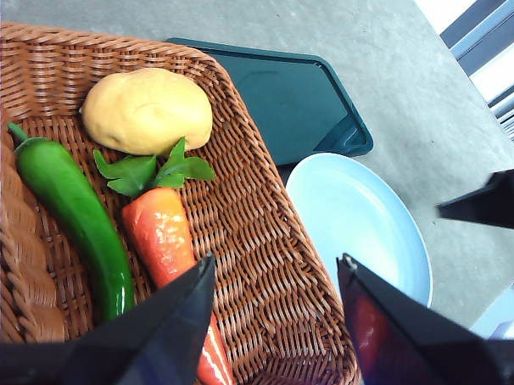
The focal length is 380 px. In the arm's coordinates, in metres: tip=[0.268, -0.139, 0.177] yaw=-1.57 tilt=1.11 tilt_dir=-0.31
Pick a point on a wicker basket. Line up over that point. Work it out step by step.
Wicker basket: pixel (255, 231)
Where the gripper would land: (140, 371)
Offset right in the image ~ 0.059 m
Offset up in the image ~ 0.103 m
Image right, in the arm's axes = (cos(yaw), sin(yaw)) = (cos(-1.57), sin(-1.57)) = (0.001, -1.000)
Image up, in the arm's axes = (-sin(yaw), cos(yaw)) = (1.000, 0.001)
Move = offset right * image right + offset up * image up = 0.059 * (0.001, -1.000) + 0.103 * (1.000, 0.001) = (0.103, -0.059) m
Target = tip + move = (0.268, -0.139) + (0.103, -0.059) = (0.371, -0.198) m
Distance to move = sqrt(0.103**2 + (-0.059)**2) = 0.119 m
Lined up before the move (within 0.02 m)? 0.119 >= 0.02, so no
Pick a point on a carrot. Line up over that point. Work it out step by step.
Carrot: pixel (165, 241)
Where the gripper would land: (140, 371)
Offset right in the image ~ -0.011 m (measured in the arm's xy plane; from this camera angle, the point appears right of the landing spot)
Offset up in the image ~ 0.068 m
Image right, in the arm's axes = (cos(yaw), sin(yaw)) = (cos(-1.57), sin(-1.57)) = (0.001, -1.000)
Image up, in the arm's axes = (-sin(yaw), cos(yaw)) = (1.000, 0.001)
Move = offset right * image right + offset up * image up = -0.011 * (0.001, -1.000) + 0.068 * (1.000, 0.001) = (0.068, 0.011) m
Target = tip + move = (0.268, -0.139) + (0.068, 0.011) = (0.336, -0.128) m
Distance to move = sqrt(0.068**2 + 0.011**2) = 0.069 m
Lined up before the move (within 0.02 m)? 0.069 >= 0.02, so no
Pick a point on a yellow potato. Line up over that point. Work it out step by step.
Yellow potato: pixel (148, 110)
Where the gripper would land: (140, 371)
Offset right in the image ~ -0.047 m (measured in the arm's xy plane; from this camera angle, the point appears right of the landing spot)
Offset up in the image ~ 0.148 m
Image right, in the arm's axes = (cos(yaw), sin(yaw)) = (cos(-1.57), sin(-1.57)) = (0.001, -1.000)
Image up, in the arm's axes = (-sin(yaw), cos(yaw)) = (1.000, 0.001)
Move = offset right * image right + offset up * image up = -0.047 * (0.001, -1.000) + 0.148 * (1.000, 0.001) = (0.148, 0.047) m
Target = tip + move = (0.268, -0.139) + (0.148, 0.047) = (0.416, -0.092) m
Distance to move = sqrt(0.148**2 + 0.047**2) = 0.155 m
Lined up before the move (within 0.02 m)? 0.155 >= 0.02, so no
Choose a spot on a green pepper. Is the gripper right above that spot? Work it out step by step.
Green pepper: pixel (72, 215)
Where the gripper would land: (140, 371)
Offset right in the image ~ -0.068 m
Offset up in the image ~ 0.070 m
Image right, in the arm's axes = (cos(yaw), sin(yaw)) = (cos(-1.57), sin(-1.57)) = (0.001, -1.000)
Image up, in the arm's axes = (-sin(yaw), cos(yaw)) = (1.000, 0.001)
Move = offset right * image right + offset up * image up = -0.068 * (0.001, -1.000) + 0.070 * (1.000, 0.001) = (0.070, 0.068) m
Target = tip + move = (0.268, -0.139) + (0.070, 0.068) = (0.338, -0.071) m
Distance to move = sqrt(0.070**2 + 0.068**2) = 0.098 m
Lined up (within 0.02 m)? 0.098 >= 0.02, so no
